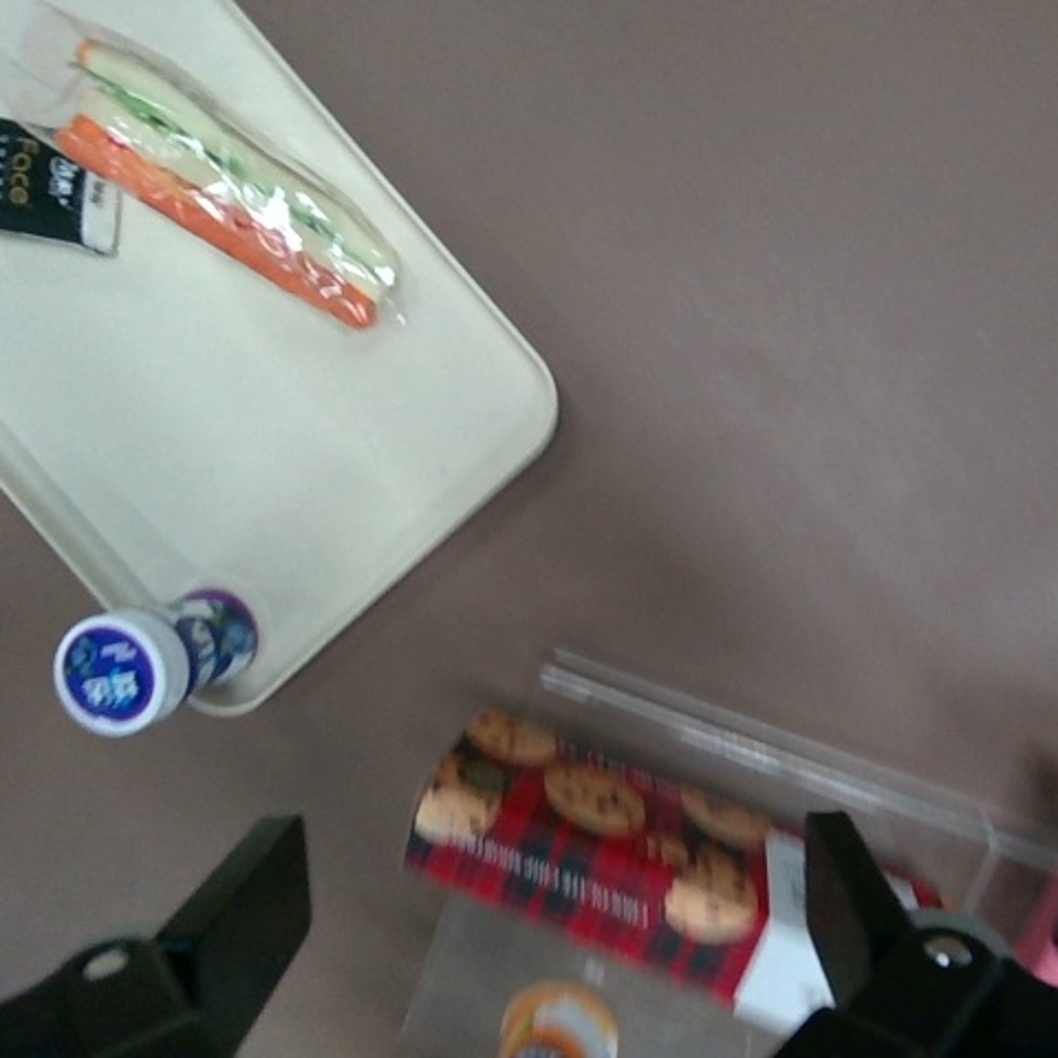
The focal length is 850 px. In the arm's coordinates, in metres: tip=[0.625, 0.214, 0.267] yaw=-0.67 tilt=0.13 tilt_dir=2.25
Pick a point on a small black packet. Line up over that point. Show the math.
Small black packet: pixel (14, 186)
Spot straight below the gripper: (669, 579)
Gap right in the picture ~ -0.318 m
Gap up in the picture ~ 0.201 m
Picture right, in the arm's axes = (cos(yaw), sin(yaw)) = (cos(-0.67), sin(-0.67)) = (0.784, -0.621)
Picture up, in the arm's axes = (-sin(yaw), cos(yaw)) = (0.621, 0.784)
Move = gap right * picture right + gap up * picture up = -0.318 * (0.784, -0.621) + 0.201 * (0.621, 0.784) = (-0.124, 0.355) m
Target = tip + move = (0.625, 0.214) + (-0.124, 0.355) = (0.501, 0.569) m
Length of the move = sqrt((-0.124)**2 + 0.355**2) = 0.376 m
Lined up before the move (within 0.02 m)? 0.376 >= 0.02, so no
